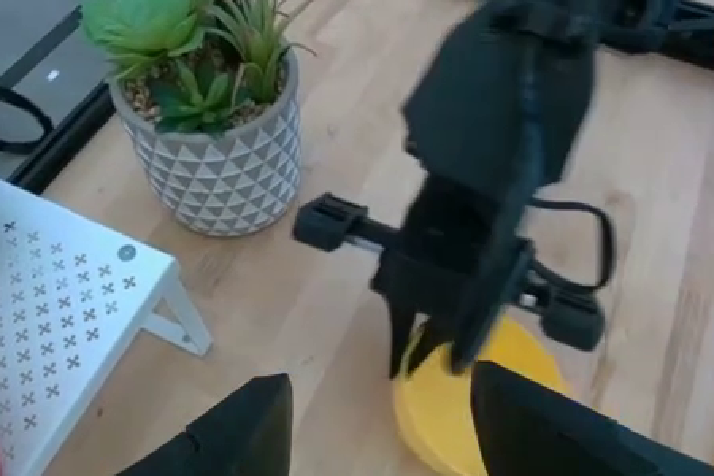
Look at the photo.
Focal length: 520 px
**Question:** Judged from the camera's view, is the sentence 'the green plant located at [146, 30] is not on the gripper's right' true or false?
**Answer:** True

**Question:** Hit the green plant from its left side, as seen in the image: would it move toward the picture's middle?
**Answer:** Yes

